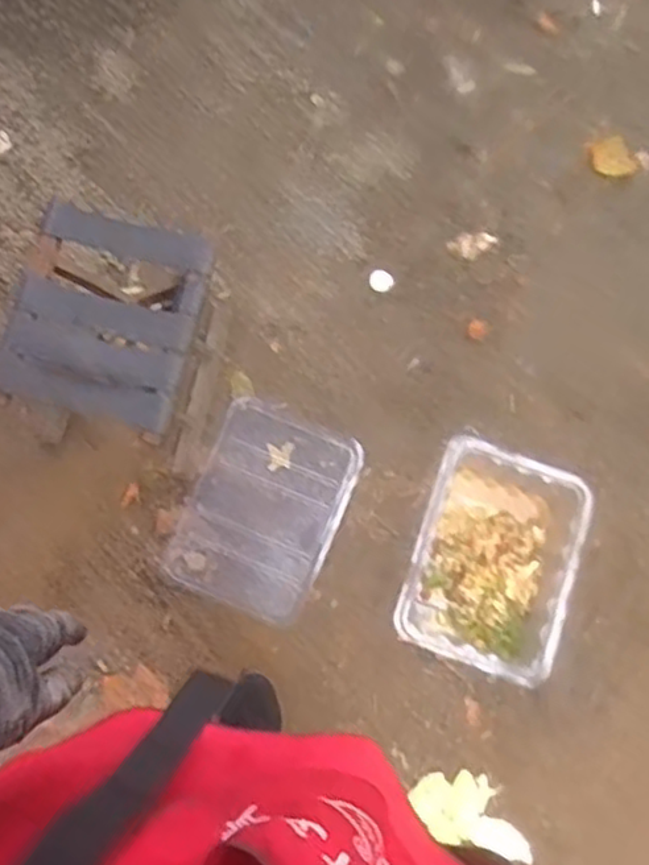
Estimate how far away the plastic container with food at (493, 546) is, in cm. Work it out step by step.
Opposite edges: (529, 458), (464, 665)
Actual size ≈ 33.9 cm
Size in the image = √((529 − 464)² + (665 − 458)²) = 217 px
Focal length ≈ 810 px
Distance = focal length × actual size / size in the image = 810 × 33.9 / 217 = 126.5 cm
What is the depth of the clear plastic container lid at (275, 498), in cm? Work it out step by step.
Opposite edges: (301, 422), (224, 604)
Actual size ≈ 32.0 cm
Size in the image = √((301 − 224)² + (604 − 422)²) = 198 px
Distance = focal length × actual size / size in the image = 810 × 32.0 / 198 = 130.9 cm
